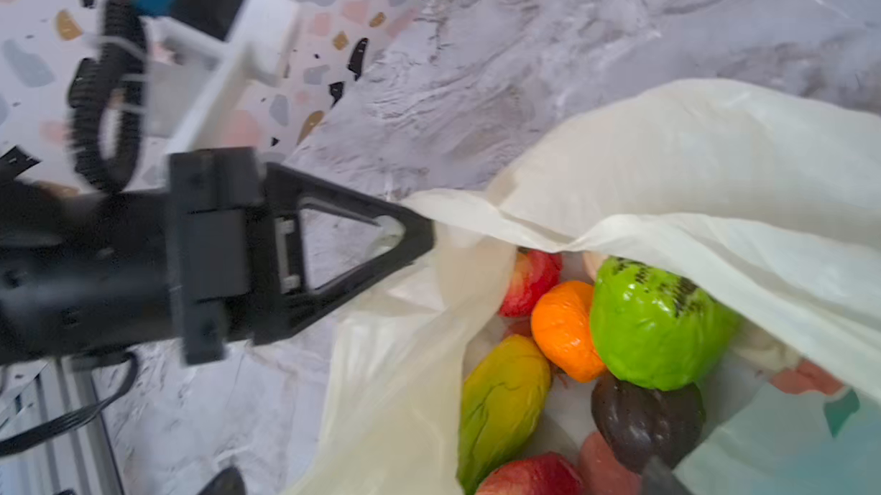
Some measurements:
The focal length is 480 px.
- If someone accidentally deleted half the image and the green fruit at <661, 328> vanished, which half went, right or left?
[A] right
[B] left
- A
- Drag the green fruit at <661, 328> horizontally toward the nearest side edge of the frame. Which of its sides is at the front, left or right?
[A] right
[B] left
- A
